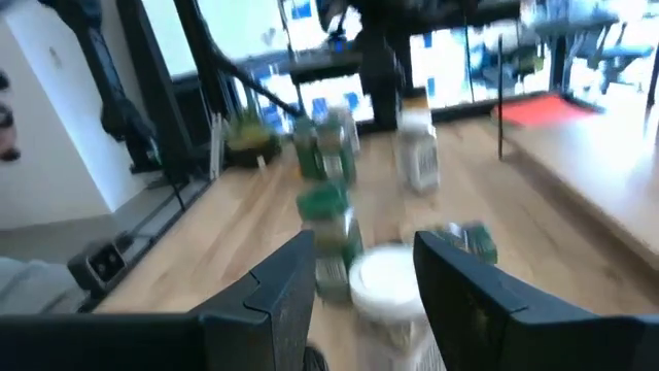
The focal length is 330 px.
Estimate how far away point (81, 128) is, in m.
2.502
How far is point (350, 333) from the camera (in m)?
0.281
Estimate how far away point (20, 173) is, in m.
2.514
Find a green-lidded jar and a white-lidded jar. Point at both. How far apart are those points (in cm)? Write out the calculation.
Green-lidded jar: pixel (325, 210), depth ≈ 26.3 cm
White-lidded jar: pixel (396, 345), depth ≈ 16.5 cm
Difference across the image ≈ 7.2 cm
Depth difference = 26.3 - 16.5 = 9.8 cm
Straight-line distance = sqrt(difference across the image^2 + depth difference^2) = sqrt(7.2^2 + 9.8^2) = 12.2 cm
